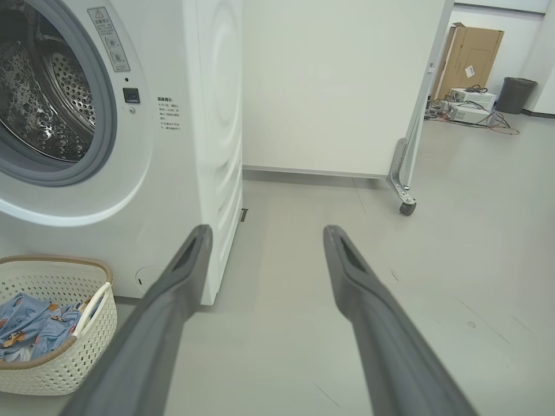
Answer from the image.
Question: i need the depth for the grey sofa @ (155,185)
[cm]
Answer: grey sofa not visible

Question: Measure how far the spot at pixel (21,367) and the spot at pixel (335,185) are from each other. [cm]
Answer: 111.2 cm

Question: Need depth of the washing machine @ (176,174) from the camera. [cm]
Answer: 44.2 cm

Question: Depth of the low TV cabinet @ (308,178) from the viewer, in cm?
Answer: not in view

